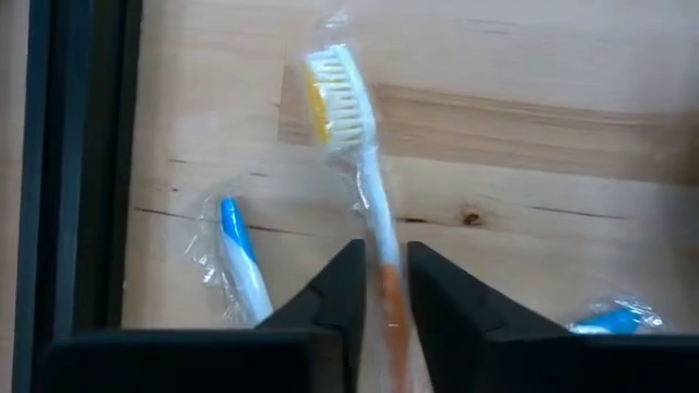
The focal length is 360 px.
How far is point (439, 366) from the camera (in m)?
0.073
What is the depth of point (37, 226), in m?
0.105
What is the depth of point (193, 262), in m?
0.117
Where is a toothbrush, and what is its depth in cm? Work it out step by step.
Pixel: (339, 96)
Edge pixels: (323, 49), (408, 340)
Apparent size = sqrt((408 - 323)^2 + (340 - 49)^2) = 303 px
Real size ≈ 9.4 cm
Distance = focal length * real size / apparent size = 360 * 9.4 / 303 = 11.2 cm
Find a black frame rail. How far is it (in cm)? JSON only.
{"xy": [83, 31], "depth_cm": 10.2}
